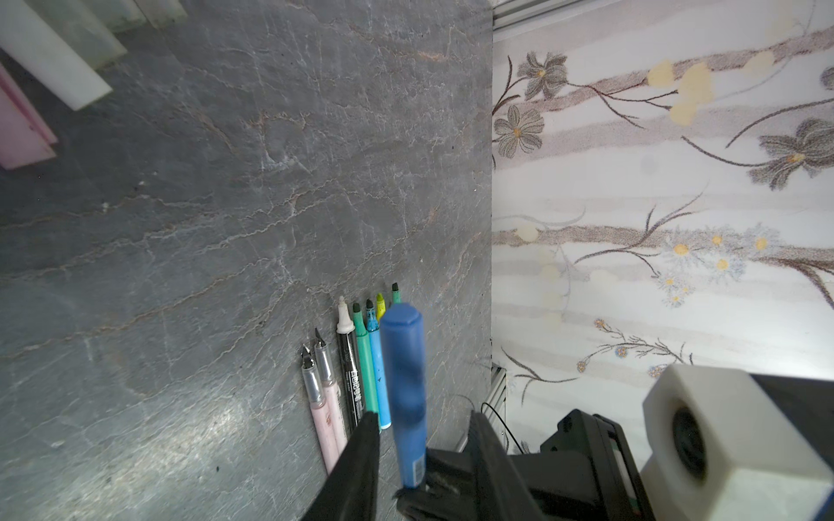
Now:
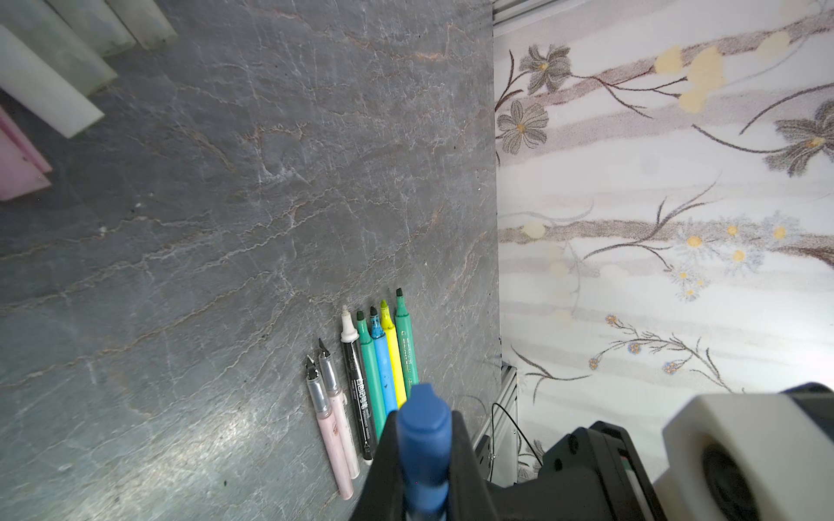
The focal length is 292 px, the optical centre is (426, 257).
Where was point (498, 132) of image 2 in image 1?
[494, 135]
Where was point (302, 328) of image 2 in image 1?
[299, 316]
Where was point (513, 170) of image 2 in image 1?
[508, 173]
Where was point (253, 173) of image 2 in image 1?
[256, 159]
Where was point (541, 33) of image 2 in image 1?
[540, 40]
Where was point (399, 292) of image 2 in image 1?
[395, 287]
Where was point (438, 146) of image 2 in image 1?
[437, 145]
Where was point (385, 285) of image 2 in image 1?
[382, 279]
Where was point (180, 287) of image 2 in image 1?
[180, 268]
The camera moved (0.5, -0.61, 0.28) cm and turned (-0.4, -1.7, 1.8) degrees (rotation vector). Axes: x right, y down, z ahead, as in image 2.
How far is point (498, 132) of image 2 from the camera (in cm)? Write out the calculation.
Match in image 1: (494, 135)
Lens distortion: small
Without the rotation = (494, 135) rotated by (0.4, 1.7, -1.8) degrees = (499, 129)
Parallax in y = 129 - 132 = -3 px, too small to triangulate
Depth ≈ 63.8 cm
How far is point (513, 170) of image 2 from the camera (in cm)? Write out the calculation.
Match in image 1: (508, 173)
Lens distortion: small
Without the rotation = (508, 173) rotated by (0.4, 1.7, -1.8) degrees = (515, 167)
Parallax in y = 167 - 170 = -3 px, too small to triangulate
Depth ≈ 63.5 cm
